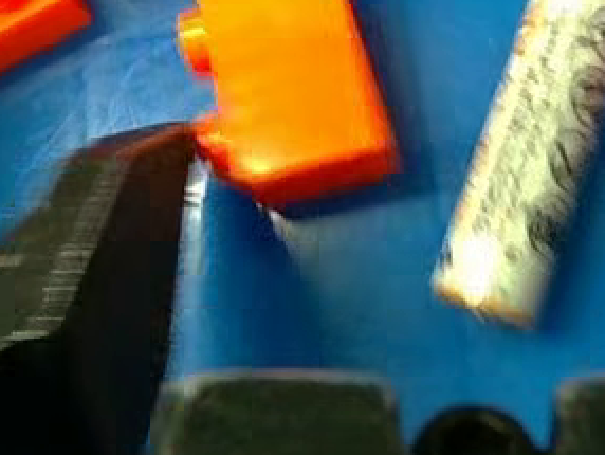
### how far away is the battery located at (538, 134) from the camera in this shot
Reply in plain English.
The z-distance from the camera to the battery located at (538, 134) is 4.0 in.

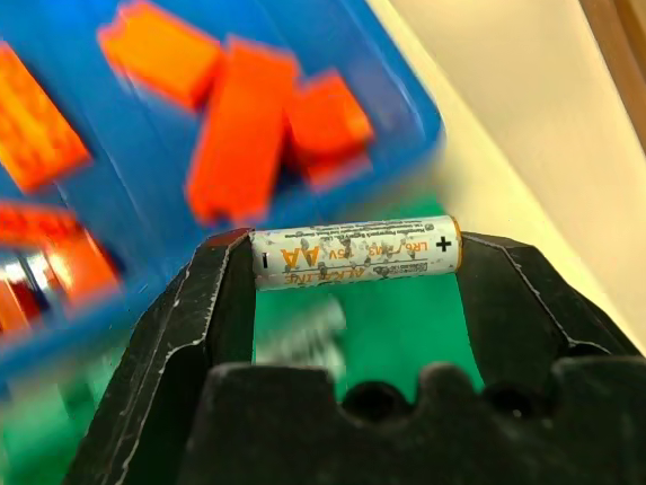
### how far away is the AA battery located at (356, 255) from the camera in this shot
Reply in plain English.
The z-distance from the camera to the AA battery located at (356, 255) is 3.8 in.

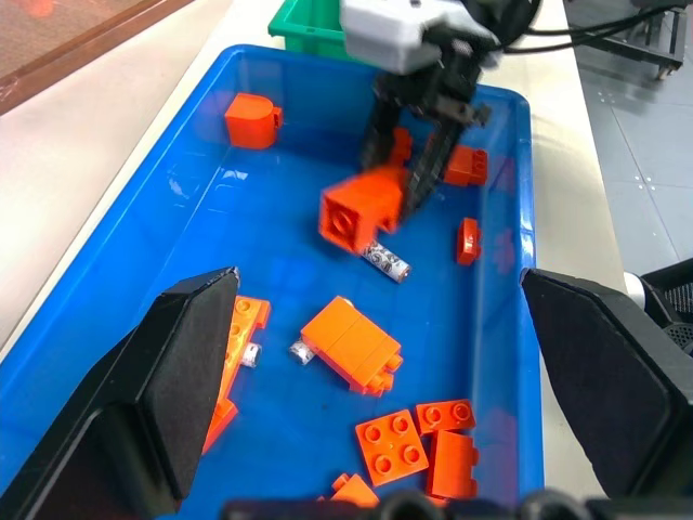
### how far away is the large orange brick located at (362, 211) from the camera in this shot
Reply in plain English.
The z-distance from the camera to the large orange brick located at (362, 211) is 9.4 in.

